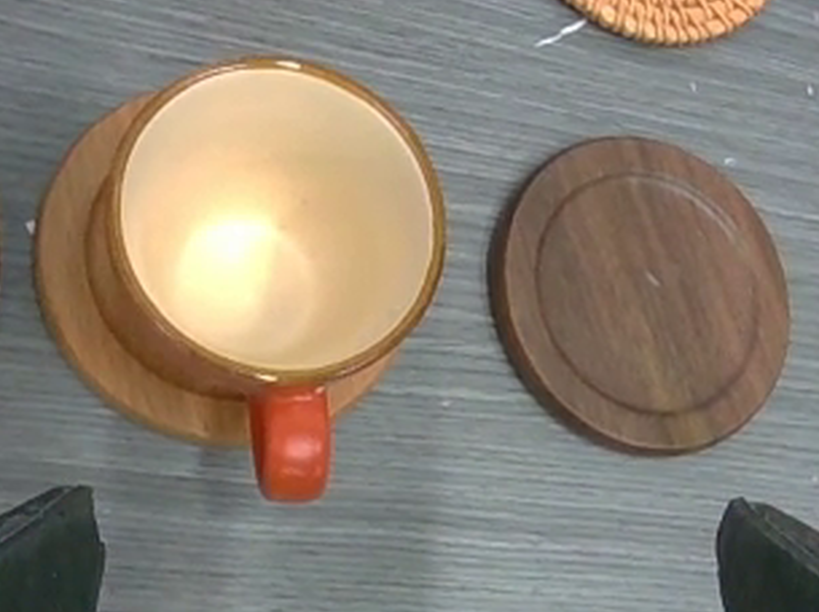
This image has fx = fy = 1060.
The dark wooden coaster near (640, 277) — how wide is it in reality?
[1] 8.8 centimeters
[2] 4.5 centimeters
1
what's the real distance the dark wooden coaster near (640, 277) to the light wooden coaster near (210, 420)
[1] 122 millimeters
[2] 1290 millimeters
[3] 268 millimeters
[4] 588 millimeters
1
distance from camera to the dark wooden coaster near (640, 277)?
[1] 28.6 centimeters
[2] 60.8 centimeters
1
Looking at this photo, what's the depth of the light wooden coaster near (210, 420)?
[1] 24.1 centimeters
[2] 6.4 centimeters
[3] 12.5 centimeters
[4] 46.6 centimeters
1
